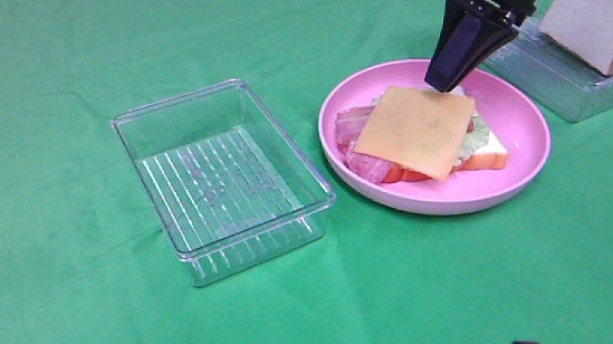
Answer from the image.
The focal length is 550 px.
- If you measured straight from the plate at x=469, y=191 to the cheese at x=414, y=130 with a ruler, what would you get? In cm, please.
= 7.5
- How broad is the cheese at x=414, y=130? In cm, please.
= 8.5
